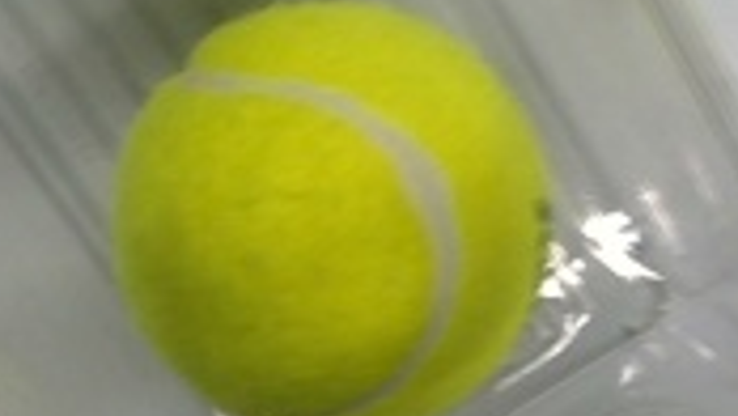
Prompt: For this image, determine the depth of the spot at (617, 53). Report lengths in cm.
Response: Its depth is about 17.9 centimetres.

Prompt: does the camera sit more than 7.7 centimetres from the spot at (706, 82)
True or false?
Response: true

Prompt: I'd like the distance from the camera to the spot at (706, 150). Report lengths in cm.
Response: That's 18.4 centimetres.

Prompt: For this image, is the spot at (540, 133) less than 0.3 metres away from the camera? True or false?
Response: true

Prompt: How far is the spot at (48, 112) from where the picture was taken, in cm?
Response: Somewhere near 17.5 centimetres.

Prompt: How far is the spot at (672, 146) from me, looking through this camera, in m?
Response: 0.183 metres from the camera.

